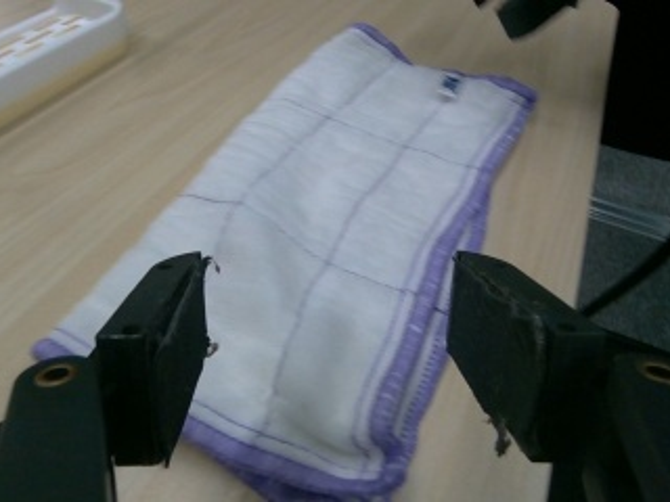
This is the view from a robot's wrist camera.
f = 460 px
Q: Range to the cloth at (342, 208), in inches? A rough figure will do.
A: 9 inches.
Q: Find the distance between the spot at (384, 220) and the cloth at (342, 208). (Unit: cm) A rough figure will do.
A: 2 centimetres.
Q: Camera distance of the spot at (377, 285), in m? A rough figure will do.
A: 0.19 metres.
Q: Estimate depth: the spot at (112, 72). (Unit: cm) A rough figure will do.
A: 28 centimetres.
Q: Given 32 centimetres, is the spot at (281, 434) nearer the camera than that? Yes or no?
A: Yes.
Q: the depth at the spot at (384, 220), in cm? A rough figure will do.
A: 22 centimetres.
